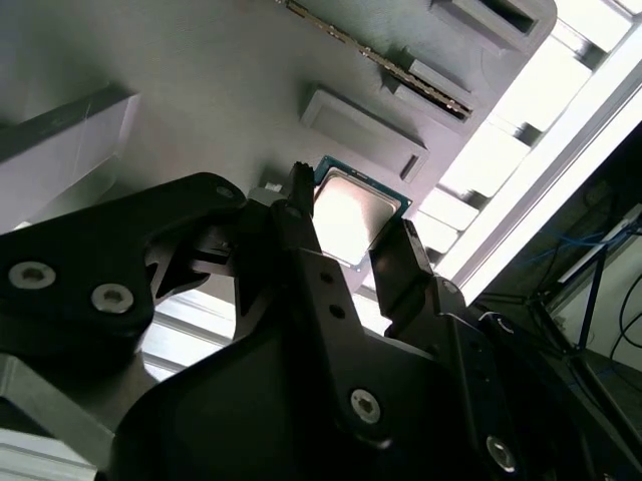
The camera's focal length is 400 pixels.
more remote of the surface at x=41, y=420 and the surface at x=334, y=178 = surface at x=334, y=178
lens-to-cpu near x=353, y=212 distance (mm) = 152
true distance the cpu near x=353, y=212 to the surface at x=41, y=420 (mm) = 113
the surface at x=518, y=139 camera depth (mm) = 193
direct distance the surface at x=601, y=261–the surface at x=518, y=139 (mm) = 1041
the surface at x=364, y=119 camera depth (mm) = 170
